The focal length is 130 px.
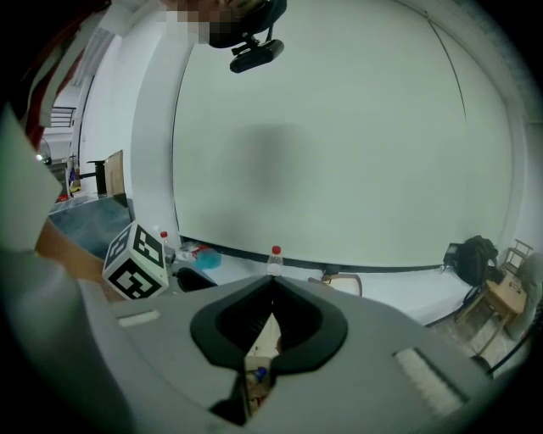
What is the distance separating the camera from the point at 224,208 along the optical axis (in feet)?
1.85

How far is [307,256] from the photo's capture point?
1.837ft

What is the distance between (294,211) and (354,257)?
36.0cm

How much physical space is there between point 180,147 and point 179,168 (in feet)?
0.35

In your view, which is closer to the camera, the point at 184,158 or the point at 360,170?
the point at 360,170

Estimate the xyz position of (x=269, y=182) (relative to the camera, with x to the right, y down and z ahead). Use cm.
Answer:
(-1.3, -12.5, 49.4)

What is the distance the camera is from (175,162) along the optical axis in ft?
1.79

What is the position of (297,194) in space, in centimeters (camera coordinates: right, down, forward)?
(9.7, -7.7, 48.9)

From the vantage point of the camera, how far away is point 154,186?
492 millimetres

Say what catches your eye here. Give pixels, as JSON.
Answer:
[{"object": "lid", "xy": [265, 341]}]

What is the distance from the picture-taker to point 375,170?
0.40 m

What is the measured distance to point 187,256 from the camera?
626 millimetres

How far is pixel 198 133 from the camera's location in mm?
480

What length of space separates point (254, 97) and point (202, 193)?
481 millimetres

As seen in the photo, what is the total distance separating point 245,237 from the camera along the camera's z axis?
59.0cm

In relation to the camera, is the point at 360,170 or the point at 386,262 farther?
the point at 386,262

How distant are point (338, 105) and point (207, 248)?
3.105ft
